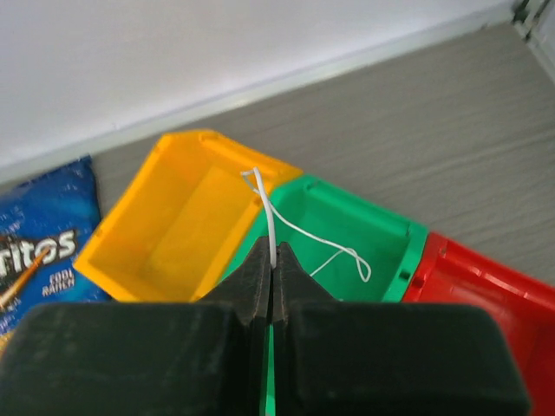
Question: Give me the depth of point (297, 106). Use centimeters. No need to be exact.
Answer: 39

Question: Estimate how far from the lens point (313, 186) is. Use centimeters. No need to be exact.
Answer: 30

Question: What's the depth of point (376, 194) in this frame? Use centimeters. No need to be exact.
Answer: 34

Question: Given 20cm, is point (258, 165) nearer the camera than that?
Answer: No

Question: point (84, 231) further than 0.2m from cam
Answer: Yes

